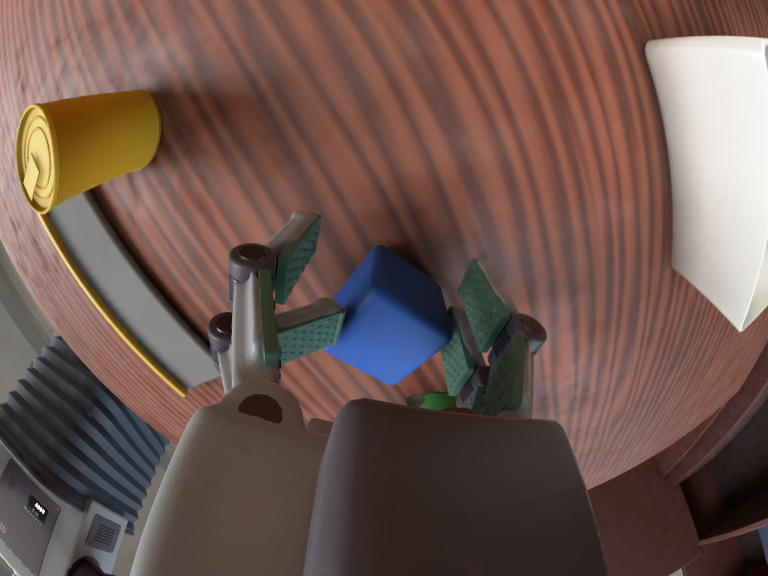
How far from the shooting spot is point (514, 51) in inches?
4.03

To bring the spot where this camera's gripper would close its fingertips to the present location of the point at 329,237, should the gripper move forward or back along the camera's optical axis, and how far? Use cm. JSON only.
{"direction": "forward", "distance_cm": 2.7}

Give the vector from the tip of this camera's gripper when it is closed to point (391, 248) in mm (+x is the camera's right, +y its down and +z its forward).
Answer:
(4, -26, 30)

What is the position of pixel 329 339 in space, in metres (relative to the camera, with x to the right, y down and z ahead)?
(-0.025, 0.023, 0.130)

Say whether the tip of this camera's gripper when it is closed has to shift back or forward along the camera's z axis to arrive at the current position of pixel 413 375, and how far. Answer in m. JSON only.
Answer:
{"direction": "forward", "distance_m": 0.088}

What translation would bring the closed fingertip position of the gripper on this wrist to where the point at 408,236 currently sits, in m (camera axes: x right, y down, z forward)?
(0.013, -0.032, 0.025)

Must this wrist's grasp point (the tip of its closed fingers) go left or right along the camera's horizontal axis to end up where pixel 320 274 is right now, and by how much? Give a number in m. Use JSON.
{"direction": "left", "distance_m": 0.039}

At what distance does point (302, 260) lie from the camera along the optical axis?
11.2 centimetres

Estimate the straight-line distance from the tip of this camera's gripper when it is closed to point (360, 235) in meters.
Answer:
0.044

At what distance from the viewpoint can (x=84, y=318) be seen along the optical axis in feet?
0.700

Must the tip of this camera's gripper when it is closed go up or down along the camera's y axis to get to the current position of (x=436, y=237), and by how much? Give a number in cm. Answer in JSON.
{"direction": "up", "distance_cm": 3.1}

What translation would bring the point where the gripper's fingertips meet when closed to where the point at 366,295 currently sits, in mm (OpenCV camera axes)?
(-8, 0, -10)

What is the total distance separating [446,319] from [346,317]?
1.96 inches

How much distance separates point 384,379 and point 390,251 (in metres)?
0.070

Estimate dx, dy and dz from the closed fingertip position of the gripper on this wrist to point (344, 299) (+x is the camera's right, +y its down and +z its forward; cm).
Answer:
(-2.1, 0.3, 1.5)

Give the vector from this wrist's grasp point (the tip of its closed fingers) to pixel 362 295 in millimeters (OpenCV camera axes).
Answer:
(-10, 0, -8)

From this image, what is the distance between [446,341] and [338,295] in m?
0.069

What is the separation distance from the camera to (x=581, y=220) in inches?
5.90

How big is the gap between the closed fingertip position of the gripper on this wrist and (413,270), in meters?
0.033

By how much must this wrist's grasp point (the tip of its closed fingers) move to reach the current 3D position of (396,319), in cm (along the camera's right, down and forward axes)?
(0.5, 1.1, -0.6)
